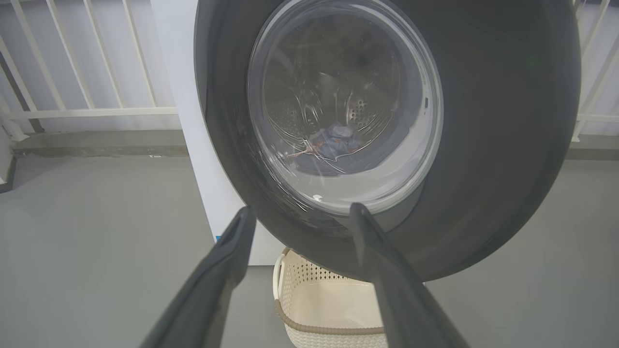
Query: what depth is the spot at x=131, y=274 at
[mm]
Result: 629 mm
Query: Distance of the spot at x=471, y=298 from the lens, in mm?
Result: 552 mm
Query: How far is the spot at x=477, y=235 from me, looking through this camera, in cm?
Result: 23.4 cm
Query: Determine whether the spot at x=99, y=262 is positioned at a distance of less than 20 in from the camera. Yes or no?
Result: no
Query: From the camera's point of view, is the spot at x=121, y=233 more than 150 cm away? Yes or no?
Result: no
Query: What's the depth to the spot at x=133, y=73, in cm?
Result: 98.6 cm
